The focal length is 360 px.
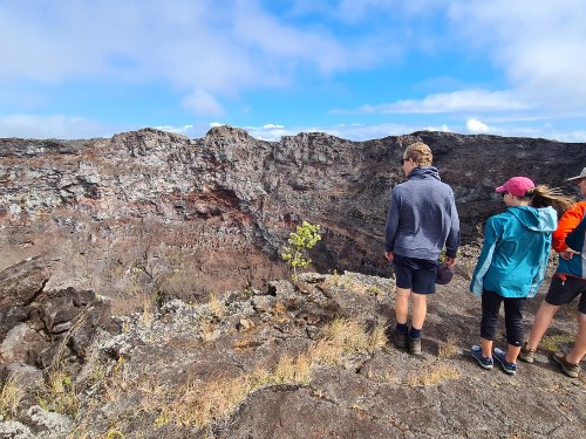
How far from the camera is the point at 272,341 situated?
448 cm

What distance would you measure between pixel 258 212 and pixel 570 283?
1955cm

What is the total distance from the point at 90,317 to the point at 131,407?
8.64ft

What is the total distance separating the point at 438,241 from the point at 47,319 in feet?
18.1

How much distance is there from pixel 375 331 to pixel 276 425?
195 centimetres

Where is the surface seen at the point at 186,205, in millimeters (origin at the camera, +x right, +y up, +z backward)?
(-6612, 877, -22147)

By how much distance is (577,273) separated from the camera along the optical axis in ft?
11.8

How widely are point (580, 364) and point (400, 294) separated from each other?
2.36m

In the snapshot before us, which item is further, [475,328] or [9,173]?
[9,173]

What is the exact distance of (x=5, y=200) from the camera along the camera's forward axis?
18151 mm

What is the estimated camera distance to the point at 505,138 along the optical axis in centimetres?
1964

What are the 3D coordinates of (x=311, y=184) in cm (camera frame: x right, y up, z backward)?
(123, 236, -2385)

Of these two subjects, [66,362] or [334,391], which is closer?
[334,391]

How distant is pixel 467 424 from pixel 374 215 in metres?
19.1

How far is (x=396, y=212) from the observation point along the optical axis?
148 inches

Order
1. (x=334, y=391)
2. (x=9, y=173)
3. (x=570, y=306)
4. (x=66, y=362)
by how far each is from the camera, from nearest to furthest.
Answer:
1. (x=334, y=391)
2. (x=66, y=362)
3. (x=570, y=306)
4. (x=9, y=173)

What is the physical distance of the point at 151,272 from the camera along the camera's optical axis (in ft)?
63.1

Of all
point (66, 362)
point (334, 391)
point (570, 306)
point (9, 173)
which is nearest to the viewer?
point (334, 391)

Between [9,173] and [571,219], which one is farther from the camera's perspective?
[9,173]

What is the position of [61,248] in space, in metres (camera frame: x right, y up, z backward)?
(-11.83, -1.50, -18.14)

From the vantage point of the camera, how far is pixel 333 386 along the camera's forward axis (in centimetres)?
350

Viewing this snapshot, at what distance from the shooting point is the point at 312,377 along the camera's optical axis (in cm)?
364

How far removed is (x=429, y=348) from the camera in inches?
174
